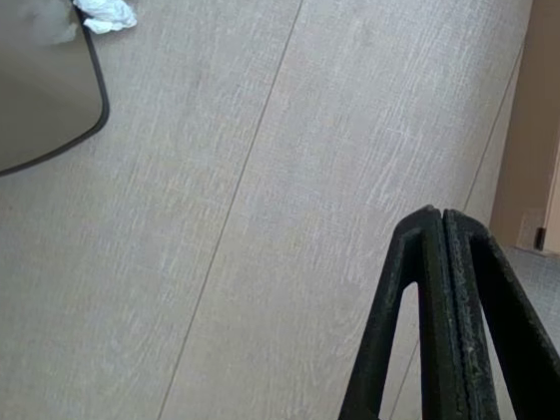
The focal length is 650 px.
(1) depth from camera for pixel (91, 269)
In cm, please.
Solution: approx. 63.2 centimeters
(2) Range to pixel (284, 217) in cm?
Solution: approx. 63.2 centimeters
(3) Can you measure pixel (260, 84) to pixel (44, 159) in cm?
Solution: approx. 20.4 centimeters
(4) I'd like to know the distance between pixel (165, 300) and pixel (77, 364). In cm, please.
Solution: approx. 10.0 centimeters
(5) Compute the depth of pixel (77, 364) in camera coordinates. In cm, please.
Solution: approx. 63.5 centimeters
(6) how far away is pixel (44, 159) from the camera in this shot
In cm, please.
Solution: approx. 62.8 centimeters
